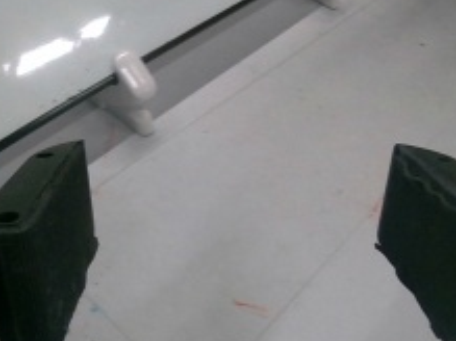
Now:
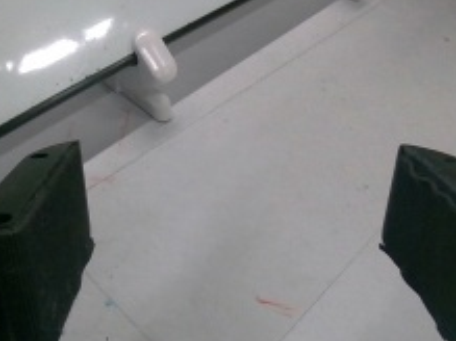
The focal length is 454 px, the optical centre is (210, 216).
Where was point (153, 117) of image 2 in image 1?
[135, 131]
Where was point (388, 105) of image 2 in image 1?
[363, 111]
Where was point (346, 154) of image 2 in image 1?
[322, 161]
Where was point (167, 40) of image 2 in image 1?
[146, 59]
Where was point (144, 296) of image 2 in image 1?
[127, 302]
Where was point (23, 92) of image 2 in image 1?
[11, 115]
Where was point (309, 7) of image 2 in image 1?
[287, 18]
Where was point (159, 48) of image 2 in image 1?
[138, 68]
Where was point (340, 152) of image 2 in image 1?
[316, 159]
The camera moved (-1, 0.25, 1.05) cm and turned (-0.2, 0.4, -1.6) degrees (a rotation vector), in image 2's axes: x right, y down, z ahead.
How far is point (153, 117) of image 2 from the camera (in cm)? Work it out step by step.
Same point in image 1: (135, 131)
Lens distortion: small
Corrected for the turn = (135, 131) rotated by (0.2, -0.4, 1.6) degrees = (134, 127)
Shift in x = 134 - 153 = -19 px
Pixels from centre = 134 - 210 = -76 px
Depth = (focal length * move right - pixels from centre * move ahead) / shift = (454 * (-1) - (-76) * 1.05) / (-19) = (-454 - (-79.8)) / (-19) = -374.2 / (-19) = 19.7 cm
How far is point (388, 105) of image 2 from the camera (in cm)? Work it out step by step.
Same point in image 1: (363, 111)
Lens distortion: small
Corrected for the turn = (363, 111) rotated by (0.2, -0.4, 1.6) degrees = (362, 114)
Shift in x = 362 - 388 = -26 px
Pixels from centre = 362 - 210 = 152 px
Depth = (focal length * move right - pixels from centre * move ahead) / shift = (454 * (-1) - 152 * 1.05) / (-26) = (-454 - 159.6) / (-26) = -613.6 / (-26) = 23.6 cm
